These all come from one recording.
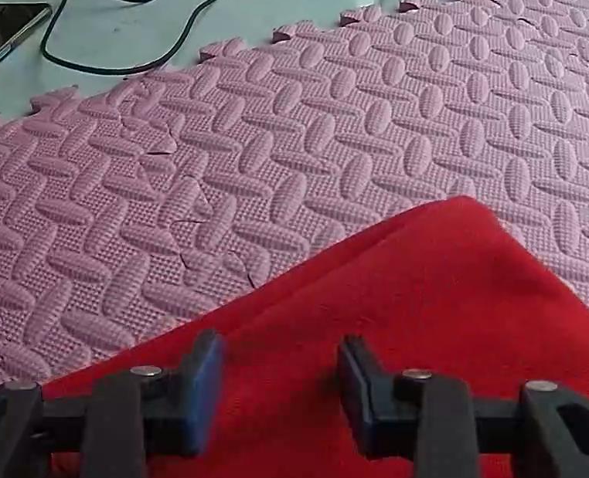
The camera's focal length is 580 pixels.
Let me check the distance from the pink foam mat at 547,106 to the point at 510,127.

Just about 1.6 in.

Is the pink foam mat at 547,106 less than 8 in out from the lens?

No

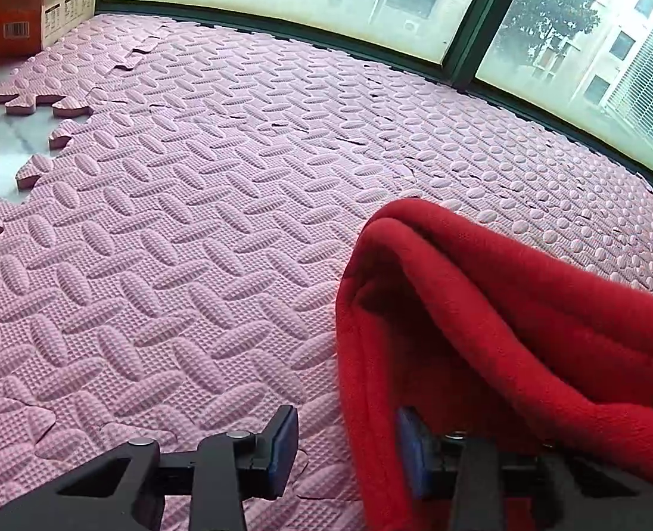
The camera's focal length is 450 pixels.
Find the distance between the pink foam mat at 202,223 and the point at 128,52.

It's about 12.4 in.

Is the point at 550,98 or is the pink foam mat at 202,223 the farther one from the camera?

The point at 550,98 is the more distant one.

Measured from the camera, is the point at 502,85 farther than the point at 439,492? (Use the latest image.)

Yes

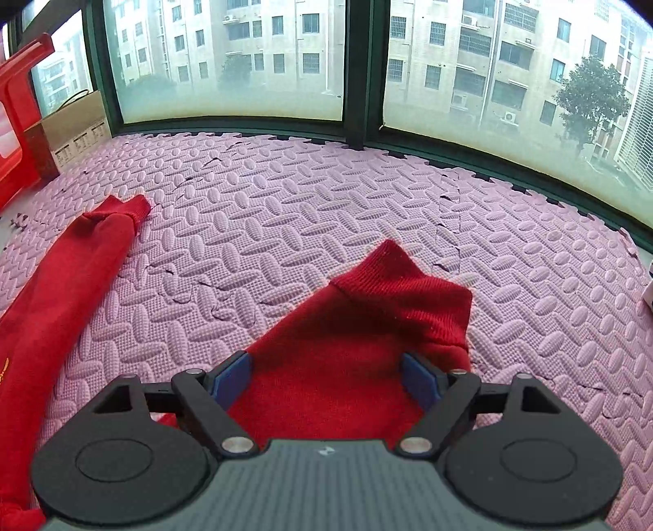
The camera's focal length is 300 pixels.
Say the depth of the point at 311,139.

The camera is 15.8 in from the point at 311,139.

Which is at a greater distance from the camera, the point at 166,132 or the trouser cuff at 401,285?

Farther: the point at 166,132

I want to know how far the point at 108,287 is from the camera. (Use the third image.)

Somewhere near 8.1 in.

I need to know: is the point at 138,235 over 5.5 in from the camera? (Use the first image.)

Yes

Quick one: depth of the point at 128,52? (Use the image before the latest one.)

Roughly 17.0 in.

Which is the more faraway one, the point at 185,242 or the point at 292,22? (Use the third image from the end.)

The point at 292,22 lies farther out.

